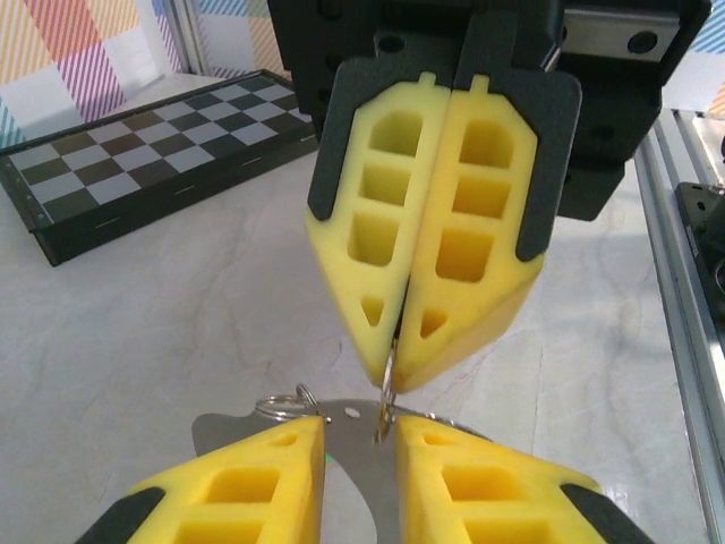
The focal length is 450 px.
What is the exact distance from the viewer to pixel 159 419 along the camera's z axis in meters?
0.29

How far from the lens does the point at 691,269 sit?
0.39 meters

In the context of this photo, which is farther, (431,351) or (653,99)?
(653,99)

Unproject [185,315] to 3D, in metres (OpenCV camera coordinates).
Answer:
(-0.139, 0.034, 0.360)

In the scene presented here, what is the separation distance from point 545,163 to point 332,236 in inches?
1.77

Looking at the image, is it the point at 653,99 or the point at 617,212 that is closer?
the point at 653,99

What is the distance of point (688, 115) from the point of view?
599mm

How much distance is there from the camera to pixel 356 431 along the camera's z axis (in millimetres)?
286

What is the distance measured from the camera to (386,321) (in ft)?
0.29

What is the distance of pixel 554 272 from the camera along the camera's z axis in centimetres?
38.7

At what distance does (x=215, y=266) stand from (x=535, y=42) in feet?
1.15

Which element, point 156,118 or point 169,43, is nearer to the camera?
point 156,118

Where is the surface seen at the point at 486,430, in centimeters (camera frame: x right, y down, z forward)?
(8.4, 10.1, 28.5)

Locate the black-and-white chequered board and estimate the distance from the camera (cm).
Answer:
[136,147], 48.0 cm

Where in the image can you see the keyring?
(386, 406)

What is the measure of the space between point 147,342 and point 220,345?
57 millimetres

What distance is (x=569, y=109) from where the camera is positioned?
0.09 m

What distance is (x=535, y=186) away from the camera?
0.287 ft
